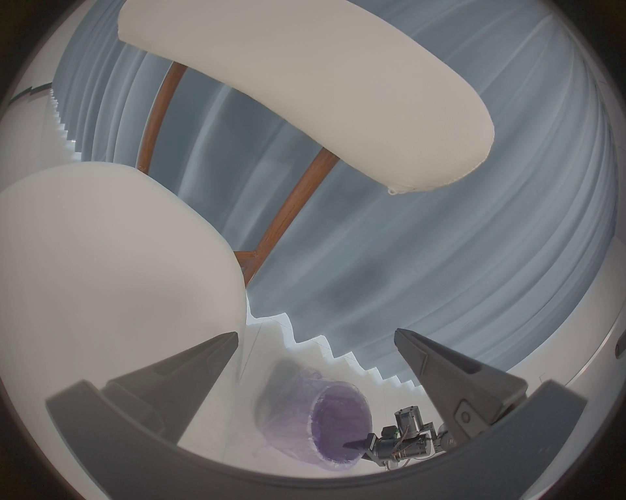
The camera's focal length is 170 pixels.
If you measured straight from the surface at (367, 382) to the surface at (344, 243) with a ruler, what would you get? Answer: 85.0 cm
What depth would a depth sensor at the camera report for the surface at (262, 221)? Answer: 38.7 cm
Could you figure out which of the surface at (372, 226) and the surface at (367, 382) is farther away? Answer: the surface at (367, 382)
When you look at this photo, can you tell me which of the two, the surface at (344, 243) or the surface at (462, 300), is positioned farther away from the camera that took it? Answer: the surface at (462, 300)
what is distance of the surface at (328, 120) to the camera Answer: 13.4 cm
If I'm looking through this camera, how far away is the surface at (188, 268)? Answer: 14.7 cm
